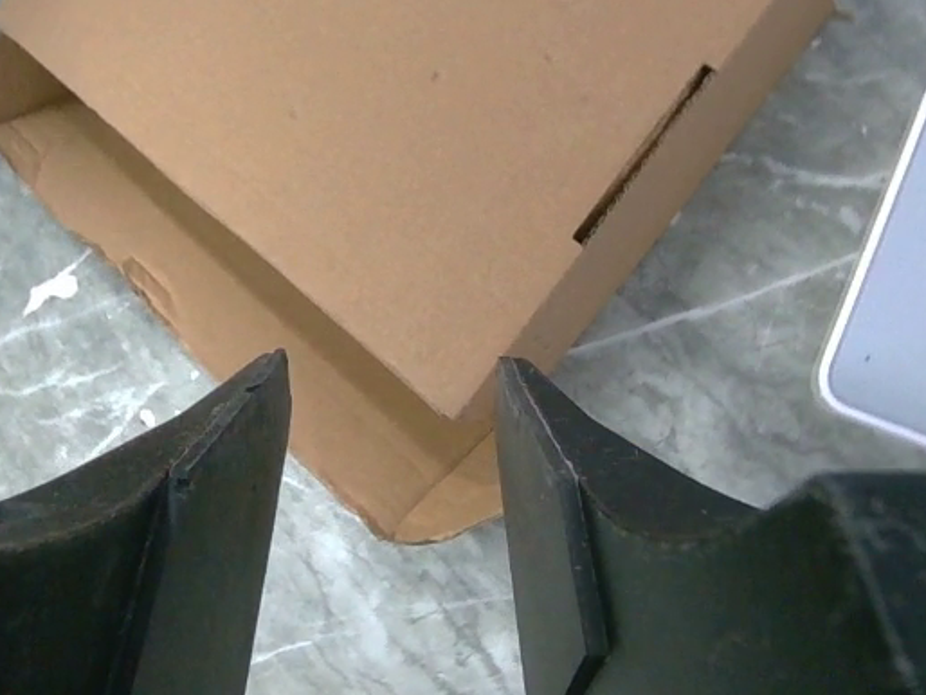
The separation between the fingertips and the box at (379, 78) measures 5.1 inches.
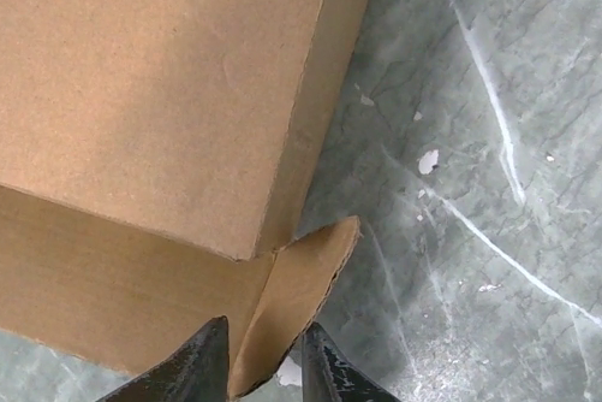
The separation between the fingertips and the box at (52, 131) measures 3.0 inches.
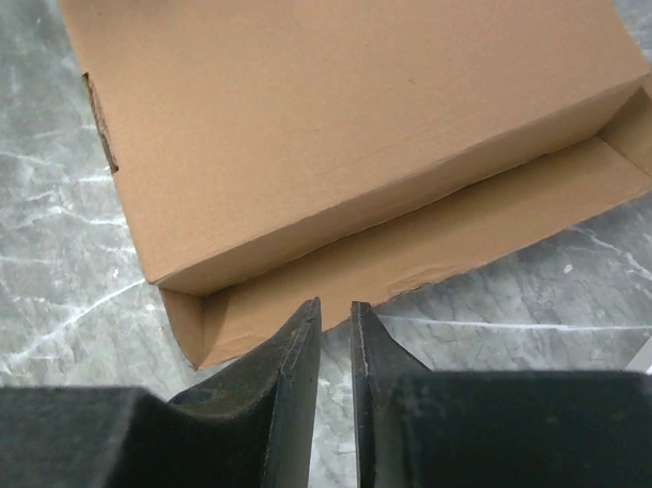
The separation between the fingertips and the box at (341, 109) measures 4.6 inches.
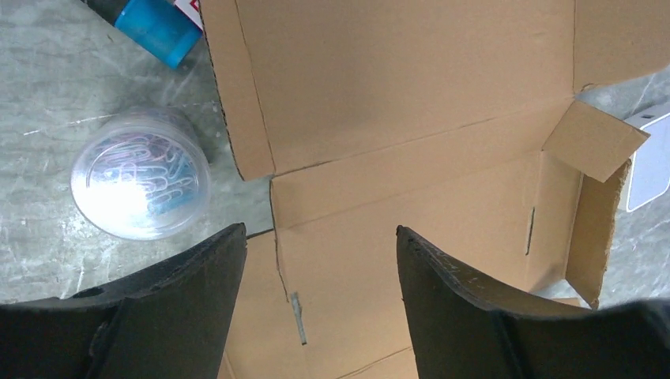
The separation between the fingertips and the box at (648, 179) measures 16.2 inches.
